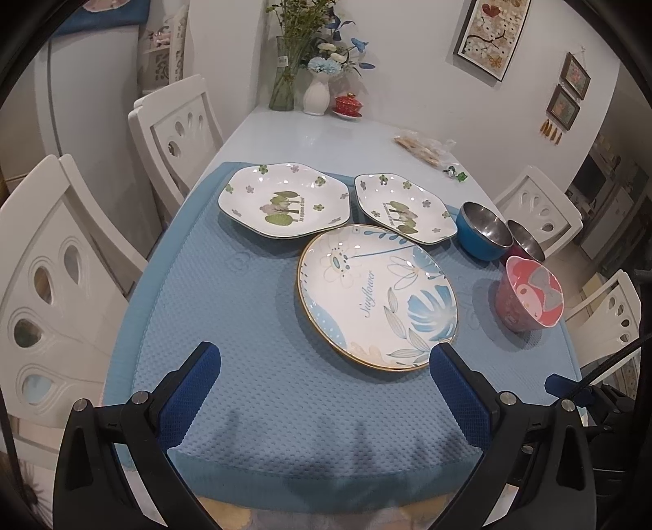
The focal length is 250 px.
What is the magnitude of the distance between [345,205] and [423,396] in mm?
271

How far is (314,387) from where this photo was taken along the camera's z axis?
0.217 meters

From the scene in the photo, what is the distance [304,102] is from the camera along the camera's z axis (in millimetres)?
725

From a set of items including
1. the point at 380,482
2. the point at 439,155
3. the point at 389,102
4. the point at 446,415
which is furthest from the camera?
the point at 389,102

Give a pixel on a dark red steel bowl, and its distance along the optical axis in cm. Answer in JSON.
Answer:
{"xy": [526, 241], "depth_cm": 40.8}

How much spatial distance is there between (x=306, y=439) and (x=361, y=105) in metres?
0.955

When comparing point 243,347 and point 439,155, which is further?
point 439,155

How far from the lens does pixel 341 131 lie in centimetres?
68.7

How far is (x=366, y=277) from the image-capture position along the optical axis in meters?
0.309

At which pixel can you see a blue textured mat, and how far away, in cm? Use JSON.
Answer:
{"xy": [261, 310], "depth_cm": 25.7}

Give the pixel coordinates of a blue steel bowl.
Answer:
(483,230)

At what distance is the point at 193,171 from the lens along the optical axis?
0.499 metres

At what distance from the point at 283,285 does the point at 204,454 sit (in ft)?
0.655

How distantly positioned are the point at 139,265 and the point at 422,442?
0.469m

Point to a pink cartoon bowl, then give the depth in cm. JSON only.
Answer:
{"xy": [530, 298], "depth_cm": 33.1}

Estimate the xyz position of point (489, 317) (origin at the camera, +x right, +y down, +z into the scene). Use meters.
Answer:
(0.254, 0.070, 0.317)

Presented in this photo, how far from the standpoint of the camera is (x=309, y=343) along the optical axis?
24.5cm

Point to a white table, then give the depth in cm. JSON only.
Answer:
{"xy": [310, 135], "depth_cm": 61.6}

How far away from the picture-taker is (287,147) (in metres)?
0.534

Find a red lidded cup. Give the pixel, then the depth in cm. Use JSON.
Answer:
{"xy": [349, 106], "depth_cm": 74.2}

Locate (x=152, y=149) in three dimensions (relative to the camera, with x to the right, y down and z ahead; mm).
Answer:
(-306, -219, 332)

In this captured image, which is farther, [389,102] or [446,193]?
[389,102]

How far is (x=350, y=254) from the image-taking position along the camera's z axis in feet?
1.072
